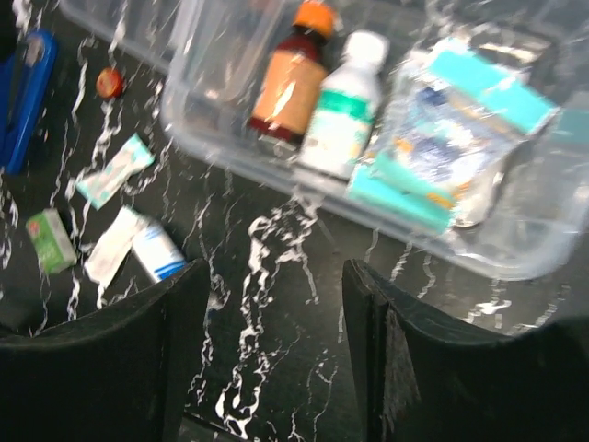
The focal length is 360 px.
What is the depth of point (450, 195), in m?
0.250
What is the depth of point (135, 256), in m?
0.364
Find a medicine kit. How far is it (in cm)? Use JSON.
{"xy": [469, 172], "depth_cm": 24.5}
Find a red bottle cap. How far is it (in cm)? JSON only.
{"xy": [109, 83], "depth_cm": 34.4}
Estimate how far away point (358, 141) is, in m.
0.256
